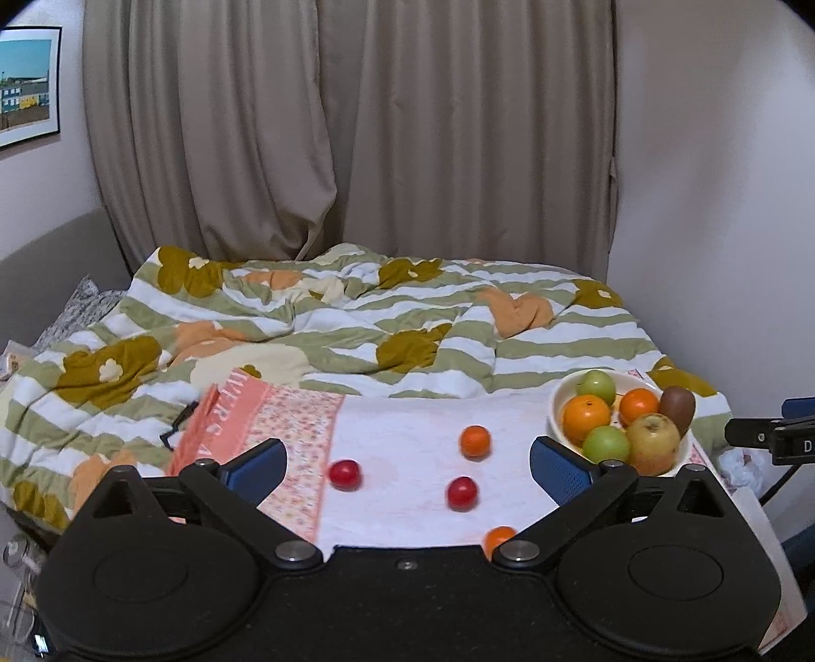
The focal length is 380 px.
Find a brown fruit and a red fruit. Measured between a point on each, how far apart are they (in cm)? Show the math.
Brown fruit: at (652, 435), depth ≈ 34.6 cm
Red fruit: at (462, 493), depth ≈ 35.3 cm
Difference across the image ≈ 21.8 cm
Depth difference = 35.3 − 34.6 = 0.7 cm
Distance = √(difference across the image² + depth difference²) = √(21.8² + 0.7²) = 21.8 cm
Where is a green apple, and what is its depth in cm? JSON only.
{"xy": [595, 382], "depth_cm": 44.2}
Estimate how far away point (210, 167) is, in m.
1.173
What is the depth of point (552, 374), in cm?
84.4
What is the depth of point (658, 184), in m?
0.975
